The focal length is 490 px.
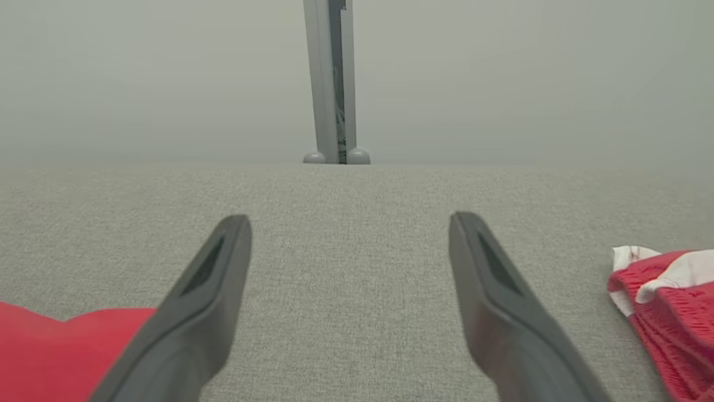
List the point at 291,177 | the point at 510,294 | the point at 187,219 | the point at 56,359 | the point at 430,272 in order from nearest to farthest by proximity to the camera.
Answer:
the point at 510,294, the point at 56,359, the point at 430,272, the point at 187,219, the point at 291,177

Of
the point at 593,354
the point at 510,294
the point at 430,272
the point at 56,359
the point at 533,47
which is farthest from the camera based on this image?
the point at 533,47

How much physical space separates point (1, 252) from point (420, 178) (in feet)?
1.215

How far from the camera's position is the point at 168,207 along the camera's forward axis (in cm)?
44.0

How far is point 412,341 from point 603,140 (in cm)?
64.6

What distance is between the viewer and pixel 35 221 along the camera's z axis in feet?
1.391

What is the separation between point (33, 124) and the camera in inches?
33.43

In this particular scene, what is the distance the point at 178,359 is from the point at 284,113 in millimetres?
765

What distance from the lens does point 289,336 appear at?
0.999ft

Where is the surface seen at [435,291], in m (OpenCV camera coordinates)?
(0.052, 0.062, 0.339)

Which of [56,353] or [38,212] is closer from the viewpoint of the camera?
[56,353]

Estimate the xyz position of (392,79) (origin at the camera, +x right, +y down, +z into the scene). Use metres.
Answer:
(0.054, -0.194, 0.775)

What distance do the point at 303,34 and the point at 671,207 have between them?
0.540 m

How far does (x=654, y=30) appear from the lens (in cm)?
70.6

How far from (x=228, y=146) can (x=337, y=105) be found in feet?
0.675

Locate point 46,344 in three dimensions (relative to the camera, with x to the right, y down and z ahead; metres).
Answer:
(-0.175, 0.081, 0.270)

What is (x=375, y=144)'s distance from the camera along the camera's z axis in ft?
2.751

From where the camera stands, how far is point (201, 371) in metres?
0.080

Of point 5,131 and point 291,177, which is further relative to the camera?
point 5,131

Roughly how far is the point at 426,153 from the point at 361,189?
1.300ft

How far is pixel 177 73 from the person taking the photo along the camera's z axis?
78.3cm

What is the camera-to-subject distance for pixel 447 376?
282mm
